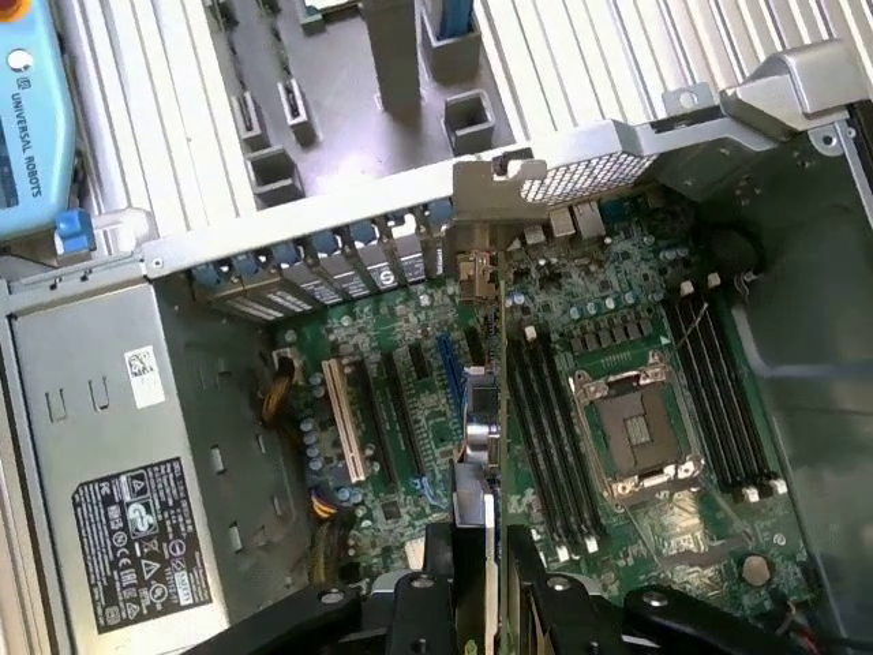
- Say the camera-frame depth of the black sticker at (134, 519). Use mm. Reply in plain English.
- The image puts the black sticker at (134, 519) at a depth of 232 millimetres.
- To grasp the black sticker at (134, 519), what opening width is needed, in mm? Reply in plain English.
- Measured across, the black sticker at (134, 519) comes to 50 millimetres.
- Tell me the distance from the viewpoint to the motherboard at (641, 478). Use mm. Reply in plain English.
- Judging by eye, the motherboard at (641, 478) is 373 millimetres from the camera.
